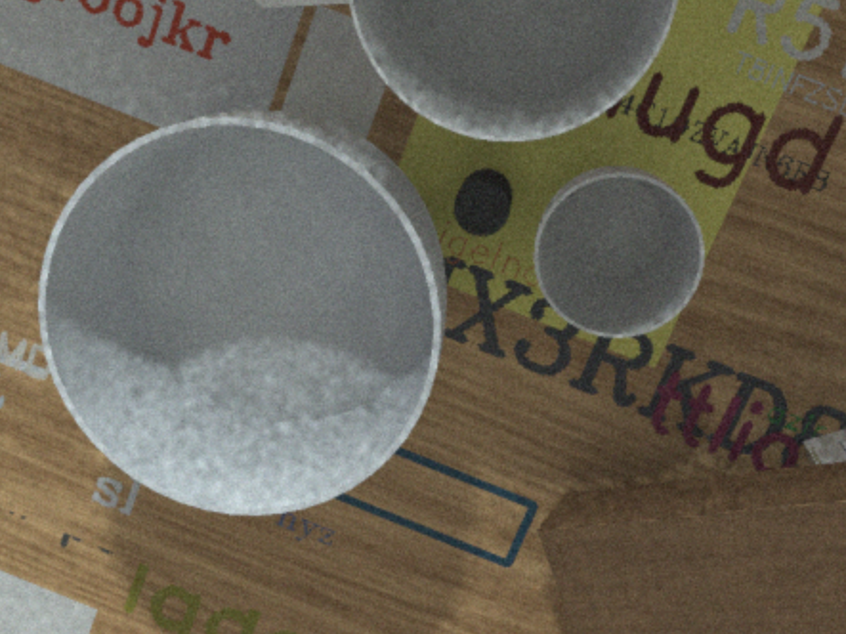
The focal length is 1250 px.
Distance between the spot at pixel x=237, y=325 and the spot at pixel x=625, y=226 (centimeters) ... 15.0
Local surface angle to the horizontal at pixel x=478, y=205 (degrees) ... 0
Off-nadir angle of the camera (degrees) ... 16
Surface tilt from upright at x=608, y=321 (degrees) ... 3
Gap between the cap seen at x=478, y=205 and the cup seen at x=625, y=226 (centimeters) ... 1.1
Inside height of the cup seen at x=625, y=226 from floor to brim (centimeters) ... 5.3
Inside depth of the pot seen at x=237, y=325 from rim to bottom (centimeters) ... 7.3
